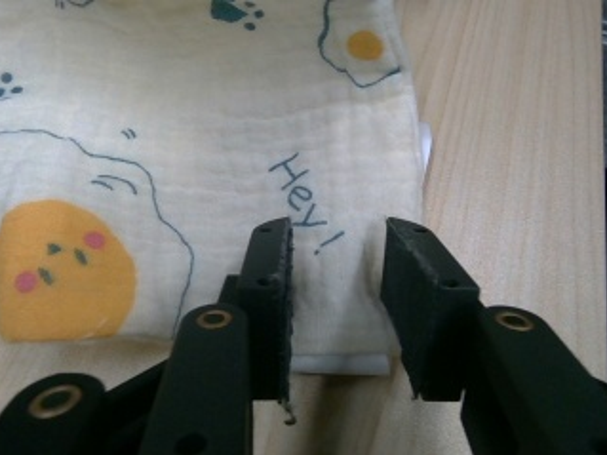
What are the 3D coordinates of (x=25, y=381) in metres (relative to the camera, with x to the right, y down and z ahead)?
(-0.070, 0.039, 0.103)

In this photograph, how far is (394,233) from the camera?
88 mm

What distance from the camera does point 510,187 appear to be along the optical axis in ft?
0.415

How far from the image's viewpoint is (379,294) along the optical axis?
0.317ft

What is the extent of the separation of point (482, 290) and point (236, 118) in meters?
0.083

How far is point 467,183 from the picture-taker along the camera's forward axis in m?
0.127

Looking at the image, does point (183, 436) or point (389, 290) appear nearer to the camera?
point (183, 436)

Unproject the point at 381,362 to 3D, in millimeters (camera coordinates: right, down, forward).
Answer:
(20, 34, 105)

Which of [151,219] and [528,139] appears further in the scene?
[528,139]

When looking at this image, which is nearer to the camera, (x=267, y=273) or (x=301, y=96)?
(x=267, y=273)

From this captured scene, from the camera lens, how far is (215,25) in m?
0.133

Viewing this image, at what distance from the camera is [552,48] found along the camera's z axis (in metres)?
0.151

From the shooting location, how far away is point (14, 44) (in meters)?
0.121

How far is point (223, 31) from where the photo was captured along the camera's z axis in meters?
0.132

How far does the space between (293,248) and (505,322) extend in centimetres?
4.9

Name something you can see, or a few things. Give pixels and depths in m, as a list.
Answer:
- small white label (347,364): 0.104 m

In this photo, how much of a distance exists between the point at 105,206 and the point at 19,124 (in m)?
0.035

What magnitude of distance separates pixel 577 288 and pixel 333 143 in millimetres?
78
